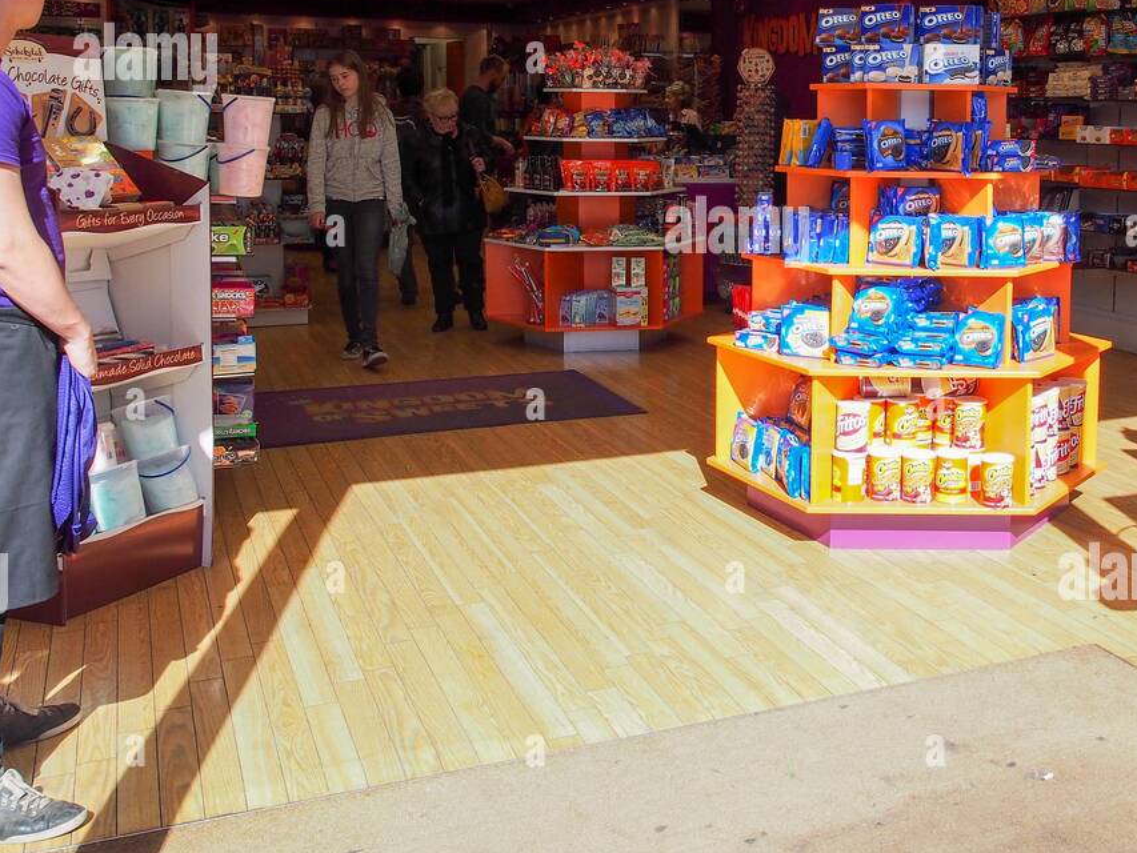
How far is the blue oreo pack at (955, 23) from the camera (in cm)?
488.7
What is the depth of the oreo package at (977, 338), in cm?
463.3
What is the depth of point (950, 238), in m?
4.629
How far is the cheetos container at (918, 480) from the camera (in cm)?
469.9
